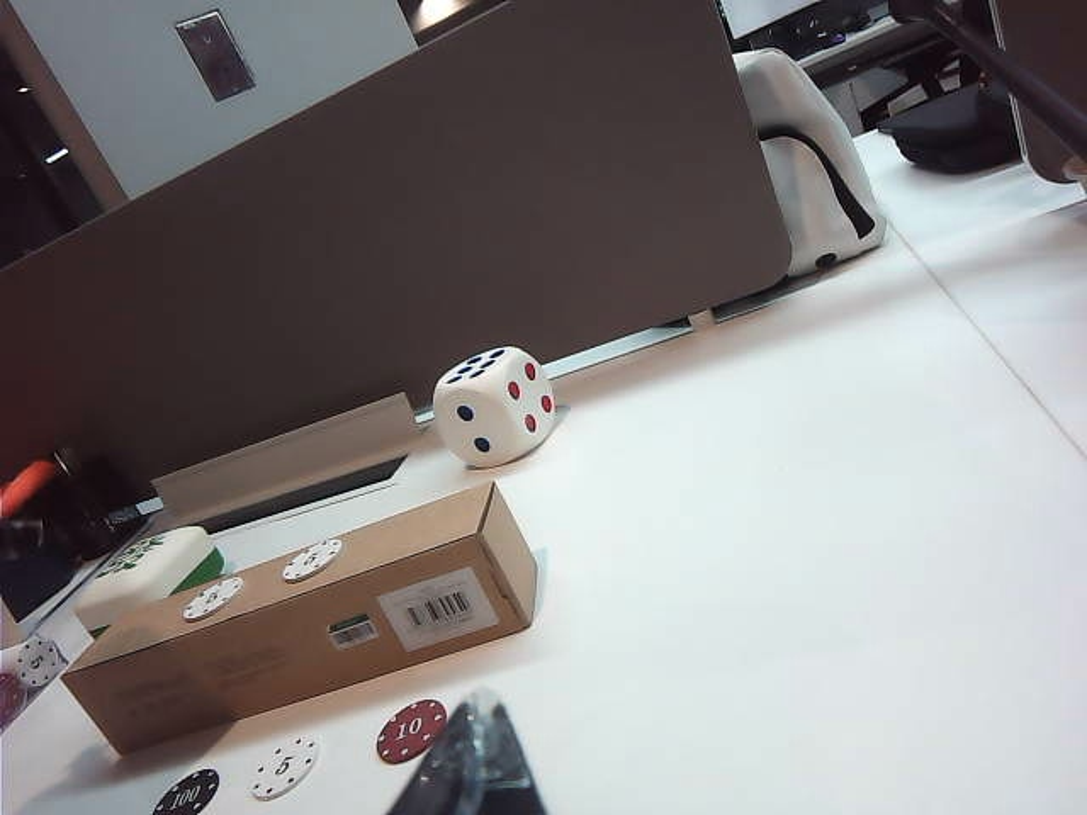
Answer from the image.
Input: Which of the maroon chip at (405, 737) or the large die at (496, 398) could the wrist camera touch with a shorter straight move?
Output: the maroon chip
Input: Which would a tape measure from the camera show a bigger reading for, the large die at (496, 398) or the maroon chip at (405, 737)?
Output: the large die
